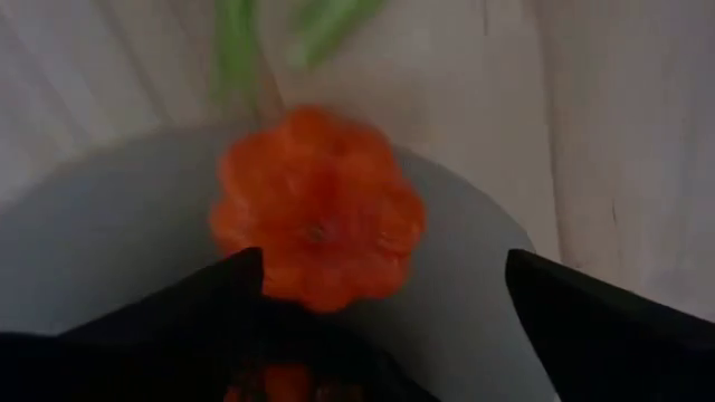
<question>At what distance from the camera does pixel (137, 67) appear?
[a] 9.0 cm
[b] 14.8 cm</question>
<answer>[b] 14.8 cm</answer>
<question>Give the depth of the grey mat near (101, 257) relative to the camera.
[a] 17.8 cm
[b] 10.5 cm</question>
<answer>[a] 17.8 cm</answer>
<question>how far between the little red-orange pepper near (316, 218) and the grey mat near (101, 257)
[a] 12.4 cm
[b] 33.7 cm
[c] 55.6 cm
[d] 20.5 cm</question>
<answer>[a] 12.4 cm</answer>
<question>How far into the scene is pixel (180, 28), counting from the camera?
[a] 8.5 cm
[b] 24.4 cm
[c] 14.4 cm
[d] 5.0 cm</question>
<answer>[c] 14.4 cm</answer>
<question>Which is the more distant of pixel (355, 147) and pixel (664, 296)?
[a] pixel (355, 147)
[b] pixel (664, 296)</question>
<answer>[b] pixel (664, 296)</answer>
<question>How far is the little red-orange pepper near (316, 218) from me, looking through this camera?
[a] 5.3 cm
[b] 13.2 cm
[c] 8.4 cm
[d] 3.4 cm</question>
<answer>[b] 13.2 cm</answer>
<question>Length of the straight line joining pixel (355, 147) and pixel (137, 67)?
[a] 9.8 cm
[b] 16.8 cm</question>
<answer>[a] 9.8 cm</answer>
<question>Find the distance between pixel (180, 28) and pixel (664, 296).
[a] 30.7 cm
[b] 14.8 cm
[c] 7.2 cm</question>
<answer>[a] 30.7 cm</answer>
